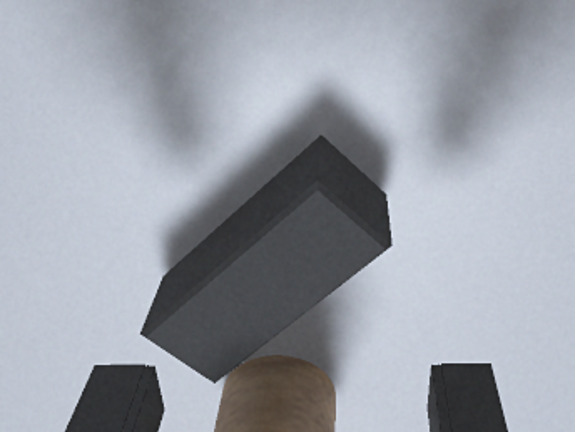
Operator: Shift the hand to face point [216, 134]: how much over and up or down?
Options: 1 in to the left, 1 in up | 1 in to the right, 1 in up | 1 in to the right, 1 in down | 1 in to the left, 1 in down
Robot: 1 in to the left, 1 in up
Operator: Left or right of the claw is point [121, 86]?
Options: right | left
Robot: left
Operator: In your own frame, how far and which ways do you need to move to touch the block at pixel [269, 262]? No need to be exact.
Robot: 0 in to the left, 0 in up, 1 in forward
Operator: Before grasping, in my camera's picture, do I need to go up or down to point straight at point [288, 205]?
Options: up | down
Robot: up
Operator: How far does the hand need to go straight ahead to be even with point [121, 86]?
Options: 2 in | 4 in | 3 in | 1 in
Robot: 2 in
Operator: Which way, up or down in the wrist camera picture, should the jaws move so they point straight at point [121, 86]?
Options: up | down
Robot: up
